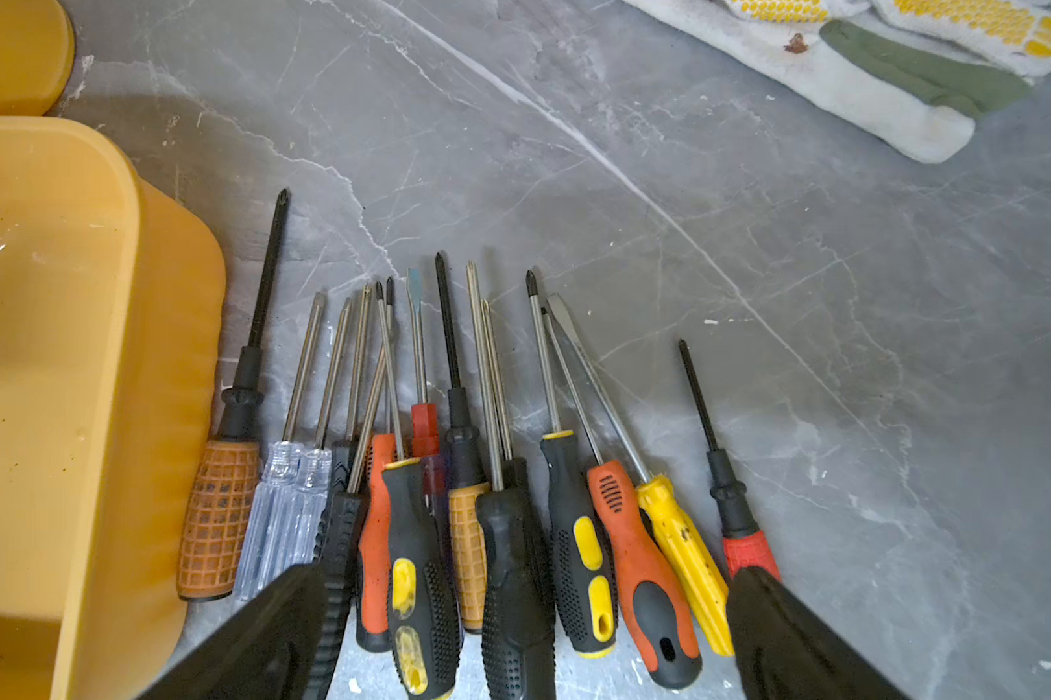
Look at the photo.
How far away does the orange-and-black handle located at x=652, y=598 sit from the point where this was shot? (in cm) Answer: Seen from the camera, the orange-and-black handle located at x=652, y=598 lies at a depth of 17.5 centimeters.
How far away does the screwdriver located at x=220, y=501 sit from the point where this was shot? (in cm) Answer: Seen from the camera, the screwdriver located at x=220, y=501 lies at a depth of 19.5 centimeters.
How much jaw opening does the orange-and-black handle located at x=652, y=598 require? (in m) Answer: The orange-and-black handle located at x=652, y=598 has a width of 0.022 meters.
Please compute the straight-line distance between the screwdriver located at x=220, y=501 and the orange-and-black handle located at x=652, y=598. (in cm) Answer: The straight-line distance between the screwdriver located at x=220, y=501 and the orange-and-black handle located at x=652, y=598 is 19.0 centimeters.
